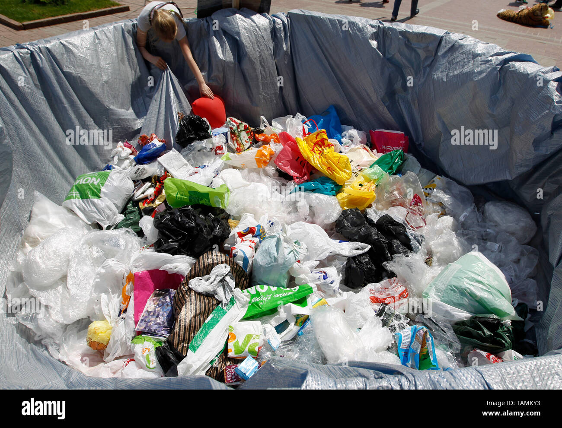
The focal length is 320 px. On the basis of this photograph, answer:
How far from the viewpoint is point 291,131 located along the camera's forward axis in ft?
11.7

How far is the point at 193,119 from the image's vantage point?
318cm

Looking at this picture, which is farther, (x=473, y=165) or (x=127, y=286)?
(x=473, y=165)

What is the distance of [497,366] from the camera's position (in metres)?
1.31

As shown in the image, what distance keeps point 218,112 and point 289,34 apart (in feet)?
3.97

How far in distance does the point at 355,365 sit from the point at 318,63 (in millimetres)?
3211

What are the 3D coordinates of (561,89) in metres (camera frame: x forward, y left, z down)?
(2.38, -2.06, -0.92)

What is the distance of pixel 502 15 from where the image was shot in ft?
26.6

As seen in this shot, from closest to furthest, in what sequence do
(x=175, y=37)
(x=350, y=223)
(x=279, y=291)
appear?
(x=279, y=291) → (x=350, y=223) → (x=175, y=37)

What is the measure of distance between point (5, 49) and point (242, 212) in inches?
88.7

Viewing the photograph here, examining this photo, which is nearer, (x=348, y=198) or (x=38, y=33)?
(x=348, y=198)

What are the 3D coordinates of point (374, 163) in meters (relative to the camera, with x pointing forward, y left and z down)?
(3.30, -0.95, -0.52)

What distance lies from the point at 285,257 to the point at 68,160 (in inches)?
84.8

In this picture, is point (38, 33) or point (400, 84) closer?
point (400, 84)

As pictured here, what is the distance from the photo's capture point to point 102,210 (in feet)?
8.50

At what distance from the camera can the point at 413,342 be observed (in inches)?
74.7

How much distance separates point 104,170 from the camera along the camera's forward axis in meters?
2.96

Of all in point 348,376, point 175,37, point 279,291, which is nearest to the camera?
point 348,376

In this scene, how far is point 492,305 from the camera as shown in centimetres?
204

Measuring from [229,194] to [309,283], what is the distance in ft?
3.29

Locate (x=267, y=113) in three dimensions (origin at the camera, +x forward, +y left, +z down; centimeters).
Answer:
(382, 16, -119)

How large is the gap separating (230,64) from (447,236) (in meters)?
2.71

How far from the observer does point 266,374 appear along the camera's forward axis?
135cm
